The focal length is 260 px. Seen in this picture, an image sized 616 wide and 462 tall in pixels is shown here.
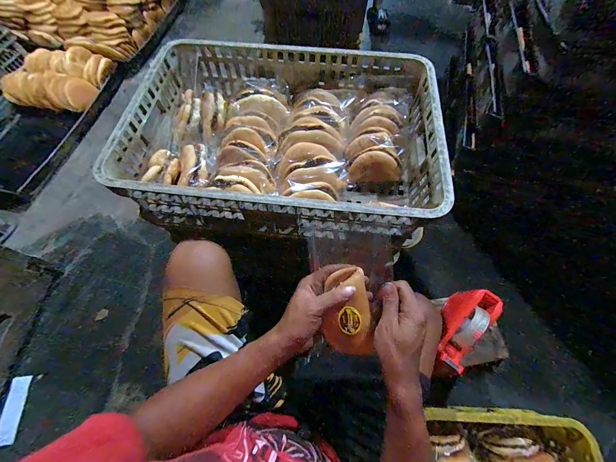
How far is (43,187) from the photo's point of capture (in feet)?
3.583

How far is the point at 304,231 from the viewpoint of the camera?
53.2 centimetres

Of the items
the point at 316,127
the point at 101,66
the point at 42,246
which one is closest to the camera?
the point at 316,127

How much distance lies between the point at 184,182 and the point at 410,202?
467 millimetres

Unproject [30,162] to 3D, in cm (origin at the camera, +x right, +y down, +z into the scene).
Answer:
(-131.8, -32.8, 123.2)

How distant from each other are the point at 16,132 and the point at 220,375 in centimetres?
166.6

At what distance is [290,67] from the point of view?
622mm

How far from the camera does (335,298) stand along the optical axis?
1.113ft

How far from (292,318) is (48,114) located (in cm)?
166.8

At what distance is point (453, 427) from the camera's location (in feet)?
2.183

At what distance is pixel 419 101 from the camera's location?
59.1 cm

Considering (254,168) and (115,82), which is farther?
(115,82)

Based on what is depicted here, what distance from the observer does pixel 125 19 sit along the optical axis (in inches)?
53.96

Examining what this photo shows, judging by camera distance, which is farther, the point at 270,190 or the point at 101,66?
the point at 101,66

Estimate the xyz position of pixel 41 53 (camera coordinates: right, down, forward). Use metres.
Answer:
(-1.319, -0.878, 1.282)

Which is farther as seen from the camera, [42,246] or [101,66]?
[101,66]

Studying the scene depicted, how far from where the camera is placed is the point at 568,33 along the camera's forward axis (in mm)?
558

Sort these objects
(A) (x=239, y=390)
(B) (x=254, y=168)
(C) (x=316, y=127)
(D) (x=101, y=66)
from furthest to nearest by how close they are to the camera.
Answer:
(D) (x=101, y=66)
(C) (x=316, y=127)
(B) (x=254, y=168)
(A) (x=239, y=390)

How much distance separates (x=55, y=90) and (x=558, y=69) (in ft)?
6.136

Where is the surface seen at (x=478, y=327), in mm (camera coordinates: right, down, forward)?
(349, 198, 531)

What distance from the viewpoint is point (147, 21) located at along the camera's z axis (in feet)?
4.835

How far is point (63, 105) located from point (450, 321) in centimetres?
183.3

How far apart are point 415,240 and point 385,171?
0.160 m
